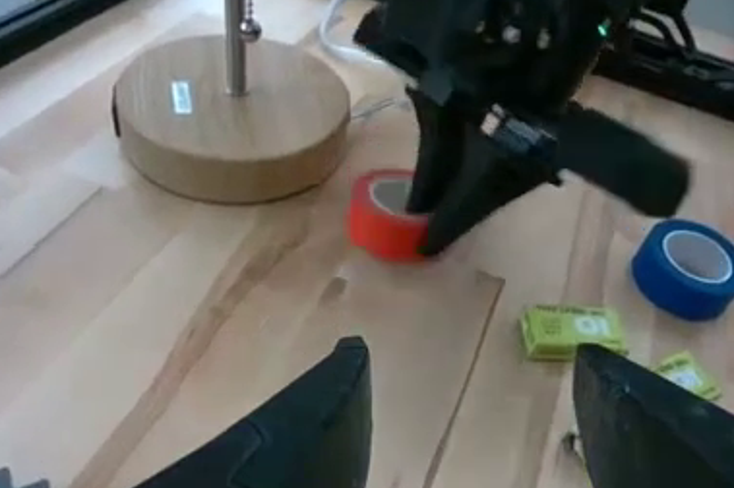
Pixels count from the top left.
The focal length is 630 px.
Question: If I add a logo on one half, which half makes it overlap the blue roll at (690, 266), right or left?
Answer: right

Question: Moving the center of a region of interest from the blue roll at (690, 266) over to the red roll at (384, 231), is the horizontal move to the left or right?
Answer: left

